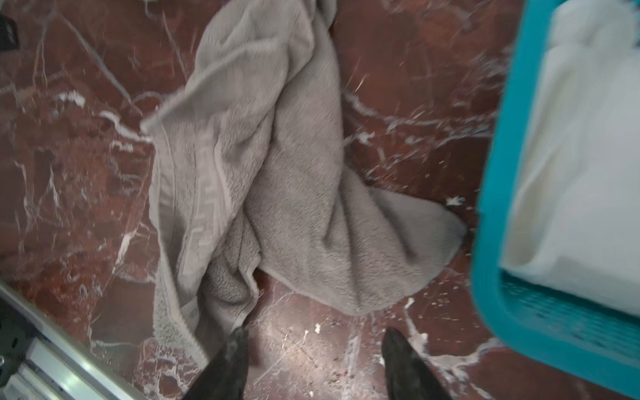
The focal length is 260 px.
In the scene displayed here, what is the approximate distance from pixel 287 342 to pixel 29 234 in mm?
358

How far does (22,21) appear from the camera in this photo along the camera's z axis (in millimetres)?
368

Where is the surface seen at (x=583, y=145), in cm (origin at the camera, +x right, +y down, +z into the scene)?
(17.2, -3.4, 17.2)

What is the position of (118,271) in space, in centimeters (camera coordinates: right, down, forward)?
(-23.6, 7.8, 29.5)

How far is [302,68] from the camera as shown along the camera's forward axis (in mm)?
242

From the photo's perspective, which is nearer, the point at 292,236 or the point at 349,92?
the point at 292,236

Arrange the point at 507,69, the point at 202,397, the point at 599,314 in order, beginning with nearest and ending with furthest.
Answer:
the point at 202,397
the point at 599,314
the point at 507,69

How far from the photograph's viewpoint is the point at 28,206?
0.33 m

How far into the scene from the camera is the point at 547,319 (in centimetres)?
16.1

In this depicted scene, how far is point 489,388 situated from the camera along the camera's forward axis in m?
0.23

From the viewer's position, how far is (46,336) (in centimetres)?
29.8

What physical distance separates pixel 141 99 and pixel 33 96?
0.18 m

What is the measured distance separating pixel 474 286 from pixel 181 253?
0.741 feet

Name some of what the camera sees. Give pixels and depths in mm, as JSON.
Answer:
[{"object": "white towel", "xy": [596, 161], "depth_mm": 170}]

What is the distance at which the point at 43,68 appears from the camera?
351 millimetres

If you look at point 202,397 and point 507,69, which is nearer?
point 202,397

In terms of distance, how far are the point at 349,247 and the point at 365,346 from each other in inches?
3.81

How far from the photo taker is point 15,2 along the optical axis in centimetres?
37.5
